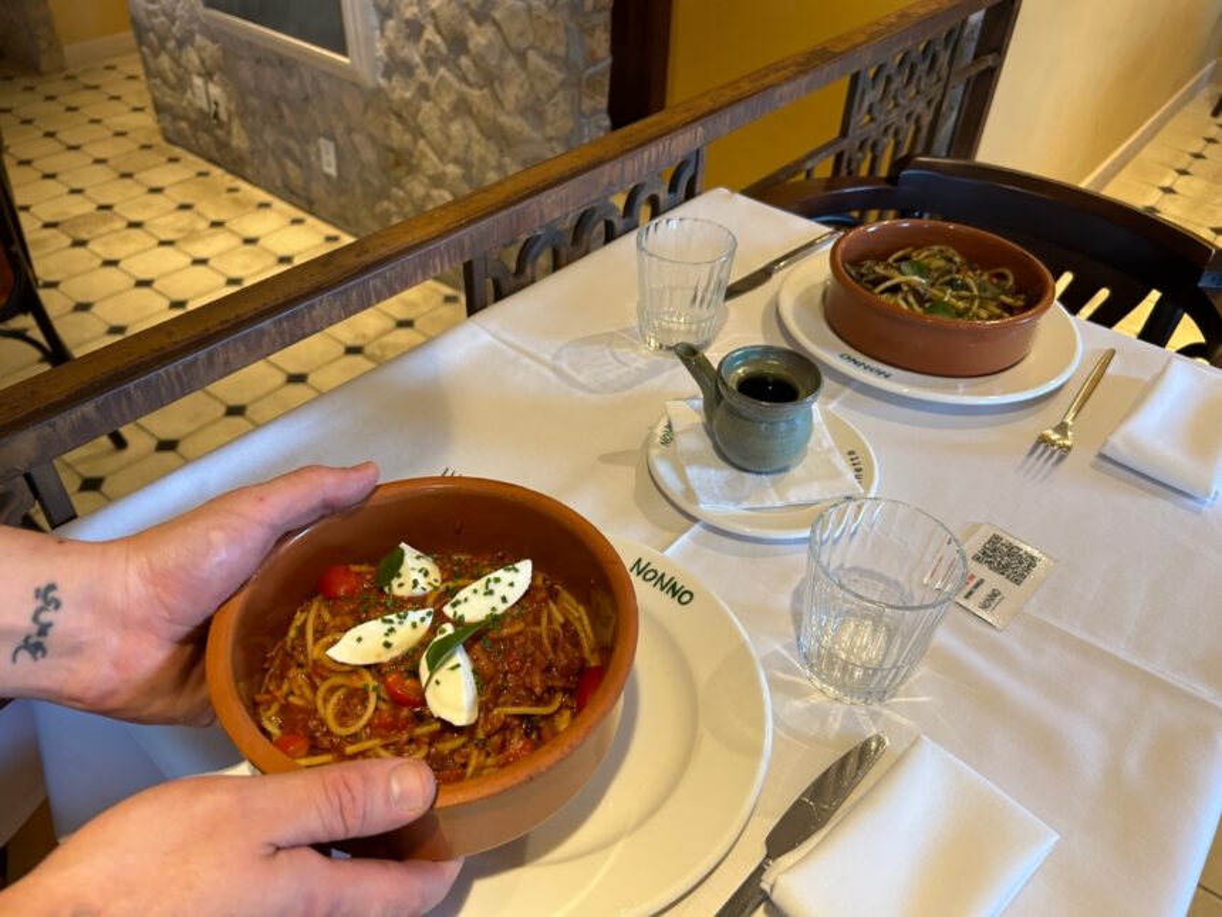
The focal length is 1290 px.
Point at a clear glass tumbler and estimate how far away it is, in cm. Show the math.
Position in the image: (874, 594)
Opposite edges: (841, 700), (904, 503)
Size in pixels = sqrt((904 - 841)^2 + (700 - 503)^2) = 207 px
Physical size ≈ 11.2 cm
Distance = focal length * physical size / size in pixels = 1290 * 11.2 / 207 = 69.8 cm
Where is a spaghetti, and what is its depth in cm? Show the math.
Position in the image: (392, 694)
Opposite edges: (253, 700), (603, 657)
Size in pixels = sqrt((603 - 253)^2 + (700 - 657)^2) = 353 px
Physical size ≈ 17.4 cm
Distance = focal length * physical size / size in pixels = 1290 * 17.4 / 353 = 63.6 cm
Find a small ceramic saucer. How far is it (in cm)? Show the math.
Position in the image: (759, 518)
Opposite edges: (660, 489), (876, 478)
Size in pixels = sqrt((876 - 660)^2 + (489 - 478)^2) = 216 px
Physical size ≈ 13.3 cm
Distance = focal length * physical size / size in pixels = 1290 * 13.3 / 216 = 79.4 cm
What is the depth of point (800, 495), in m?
0.783
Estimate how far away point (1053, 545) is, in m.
0.779
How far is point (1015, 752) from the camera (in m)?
0.662
